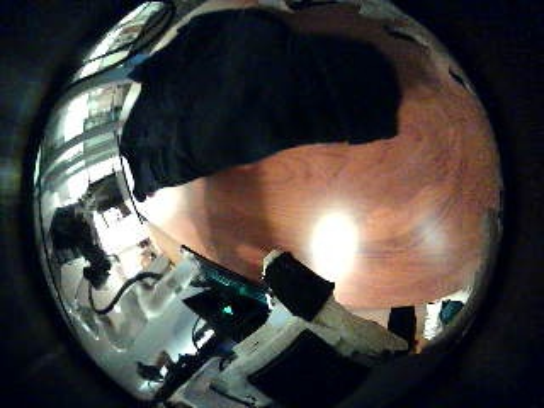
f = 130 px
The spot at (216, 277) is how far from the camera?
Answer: 46.6 centimetres
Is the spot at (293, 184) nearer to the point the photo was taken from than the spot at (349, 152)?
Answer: no
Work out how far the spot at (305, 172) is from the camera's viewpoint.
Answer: 11.1 centimetres
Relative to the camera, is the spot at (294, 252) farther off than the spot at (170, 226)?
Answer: no
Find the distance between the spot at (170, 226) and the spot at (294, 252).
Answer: 37.1 centimetres
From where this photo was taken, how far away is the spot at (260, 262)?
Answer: 19.4 centimetres
